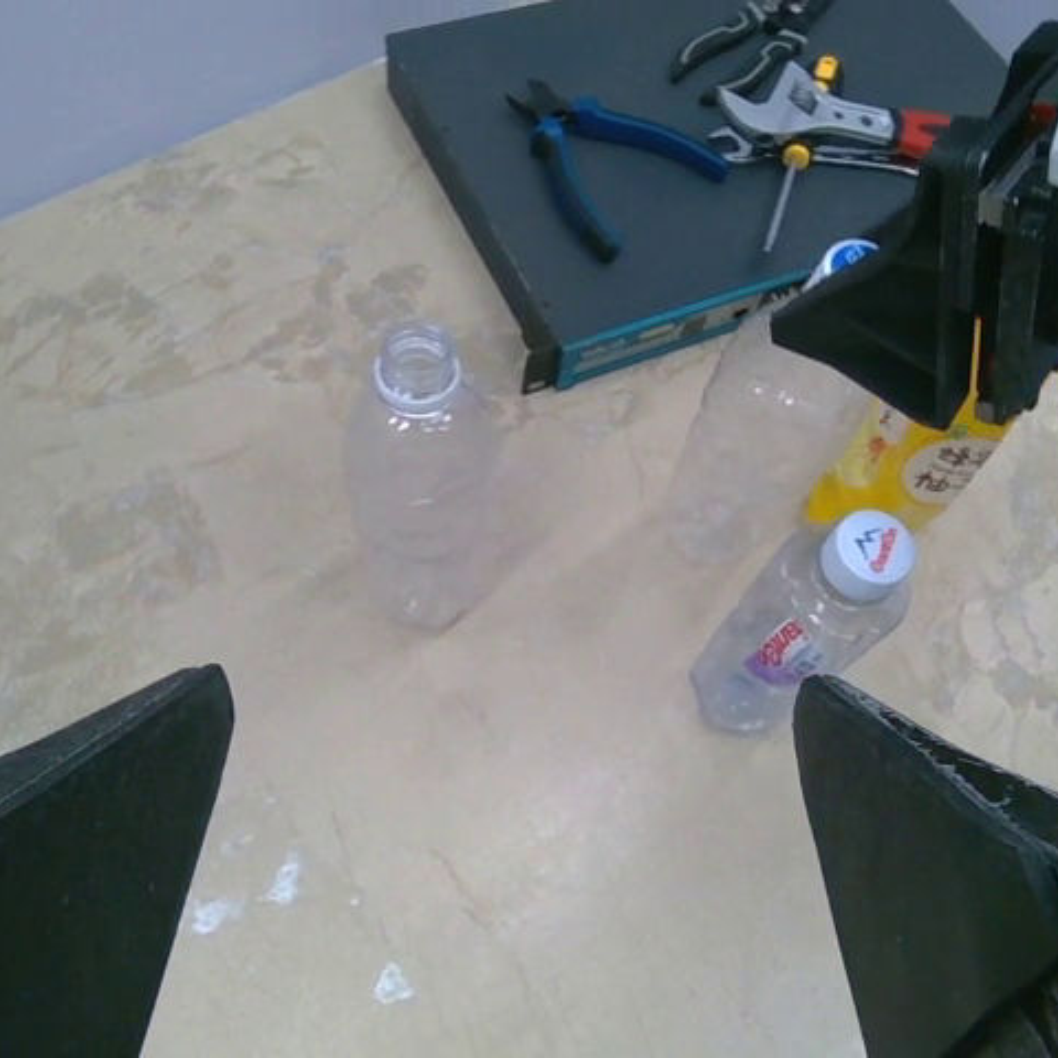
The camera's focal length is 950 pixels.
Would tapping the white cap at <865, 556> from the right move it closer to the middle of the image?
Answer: Yes
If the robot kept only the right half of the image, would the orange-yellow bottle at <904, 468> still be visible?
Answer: Yes
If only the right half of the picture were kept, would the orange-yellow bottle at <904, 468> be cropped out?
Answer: No
